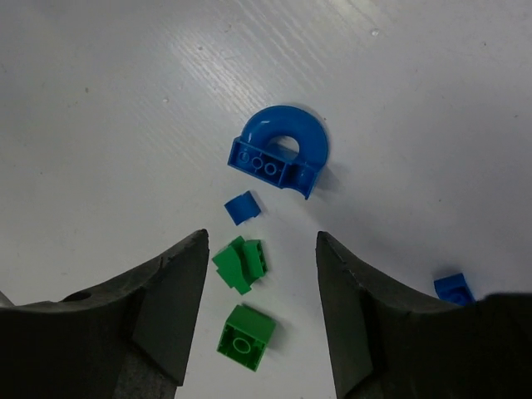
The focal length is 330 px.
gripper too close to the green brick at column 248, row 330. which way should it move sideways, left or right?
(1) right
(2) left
1
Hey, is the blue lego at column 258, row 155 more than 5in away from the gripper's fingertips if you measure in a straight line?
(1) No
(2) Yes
1
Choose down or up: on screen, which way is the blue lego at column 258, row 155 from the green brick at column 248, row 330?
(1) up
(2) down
1
